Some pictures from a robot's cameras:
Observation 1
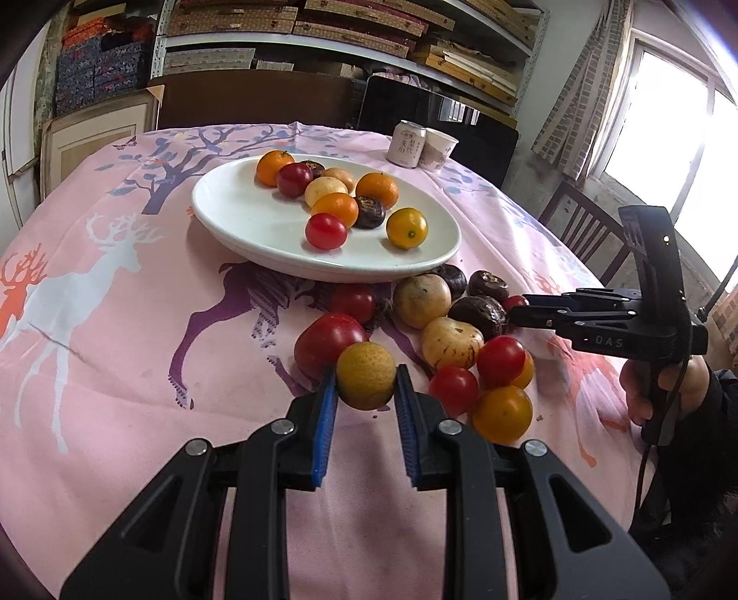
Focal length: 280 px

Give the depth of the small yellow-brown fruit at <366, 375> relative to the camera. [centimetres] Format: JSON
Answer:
{"estimate_cm": 10.8}
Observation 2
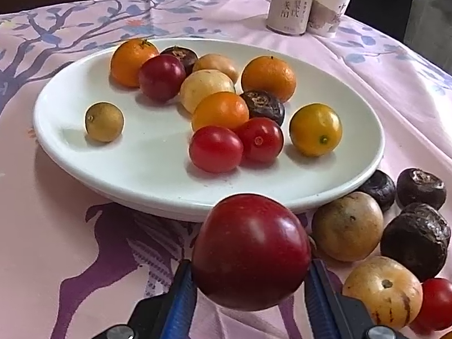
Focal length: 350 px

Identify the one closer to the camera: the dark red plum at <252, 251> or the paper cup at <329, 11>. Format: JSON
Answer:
{"estimate": "dark red plum"}
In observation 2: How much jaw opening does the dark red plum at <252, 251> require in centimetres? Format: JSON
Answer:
{"estimate_cm": 3.7}
